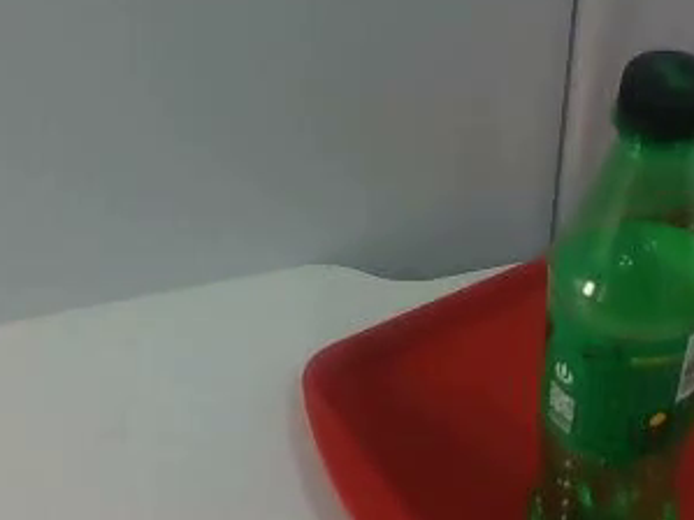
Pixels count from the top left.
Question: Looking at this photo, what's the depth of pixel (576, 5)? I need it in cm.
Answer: approx. 66.8 cm

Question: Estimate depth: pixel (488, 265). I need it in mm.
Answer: approx. 775 mm

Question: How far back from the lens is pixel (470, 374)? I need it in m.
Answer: approx. 0.672 m

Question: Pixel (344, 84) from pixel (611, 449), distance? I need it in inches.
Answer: approx. 9.3 in

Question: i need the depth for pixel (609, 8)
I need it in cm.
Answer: approx. 67.3 cm

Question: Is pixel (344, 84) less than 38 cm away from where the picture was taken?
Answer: no

